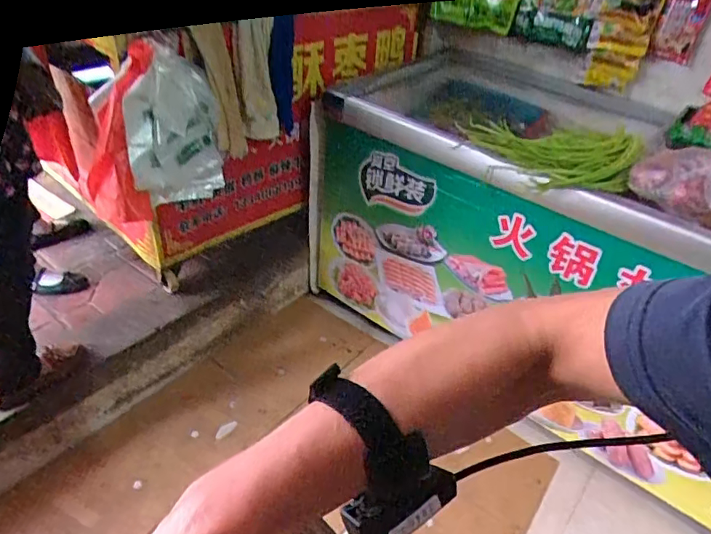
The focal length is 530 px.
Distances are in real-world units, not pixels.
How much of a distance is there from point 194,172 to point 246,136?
214 millimetres

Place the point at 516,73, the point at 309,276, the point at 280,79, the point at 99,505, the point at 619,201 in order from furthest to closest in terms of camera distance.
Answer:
the point at 309,276 → the point at 516,73 → the point at 280,79 → the point at 99,505 → the point at 619,201

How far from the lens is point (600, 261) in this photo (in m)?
1.261

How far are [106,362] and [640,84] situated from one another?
1691 millimetres

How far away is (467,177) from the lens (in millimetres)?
1365

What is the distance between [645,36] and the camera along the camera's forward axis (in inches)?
55.19

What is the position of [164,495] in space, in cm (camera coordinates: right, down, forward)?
(-49.9, 59.8, 138.2)

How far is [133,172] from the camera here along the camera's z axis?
125.1cm

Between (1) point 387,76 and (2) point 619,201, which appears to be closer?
(2) point 619,201

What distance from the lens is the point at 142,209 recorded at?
4.234 feet

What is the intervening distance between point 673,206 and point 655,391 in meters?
1.080

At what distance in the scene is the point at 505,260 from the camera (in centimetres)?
137.9

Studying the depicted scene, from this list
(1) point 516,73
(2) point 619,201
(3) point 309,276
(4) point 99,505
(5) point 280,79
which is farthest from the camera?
(3) point 309,276

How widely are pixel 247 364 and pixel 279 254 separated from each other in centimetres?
39.0

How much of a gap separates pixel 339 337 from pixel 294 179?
1.855 feet

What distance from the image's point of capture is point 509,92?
5.725ft

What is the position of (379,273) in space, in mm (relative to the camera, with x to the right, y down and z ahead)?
(77, 22, 1721)

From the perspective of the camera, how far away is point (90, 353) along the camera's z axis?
1.437m

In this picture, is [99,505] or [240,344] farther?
[240,344]

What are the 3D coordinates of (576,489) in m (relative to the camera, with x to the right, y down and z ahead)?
(0.579, 0.581, 1.382)

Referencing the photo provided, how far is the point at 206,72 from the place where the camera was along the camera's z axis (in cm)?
131.1

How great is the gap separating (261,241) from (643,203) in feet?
3.755

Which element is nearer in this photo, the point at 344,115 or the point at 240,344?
the point at 344,115
